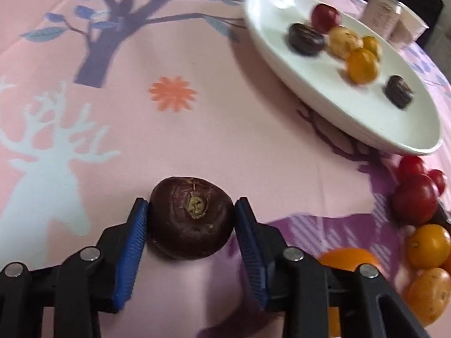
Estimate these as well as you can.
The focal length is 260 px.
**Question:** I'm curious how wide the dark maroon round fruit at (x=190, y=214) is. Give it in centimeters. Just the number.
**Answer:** 3.8

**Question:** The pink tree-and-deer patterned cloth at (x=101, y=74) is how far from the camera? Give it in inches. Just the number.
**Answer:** 7.1

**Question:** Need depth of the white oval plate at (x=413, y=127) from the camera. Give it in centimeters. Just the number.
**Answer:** 20.4

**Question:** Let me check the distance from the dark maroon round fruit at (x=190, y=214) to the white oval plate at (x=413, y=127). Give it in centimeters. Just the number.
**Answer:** 26.5

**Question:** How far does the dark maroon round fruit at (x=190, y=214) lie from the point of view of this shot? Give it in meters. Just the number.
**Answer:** 0.106

